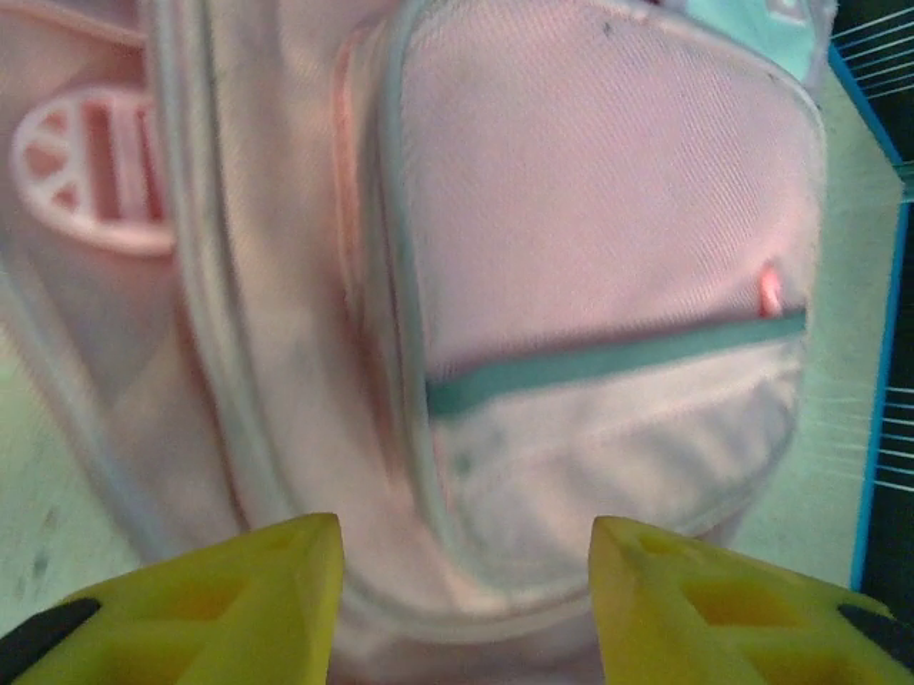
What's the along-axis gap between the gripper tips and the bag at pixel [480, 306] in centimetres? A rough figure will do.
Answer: Close to 6cm.
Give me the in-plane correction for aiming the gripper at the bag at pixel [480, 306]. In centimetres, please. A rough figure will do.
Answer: 0cm to the right and 2cm up in the gripper frame.
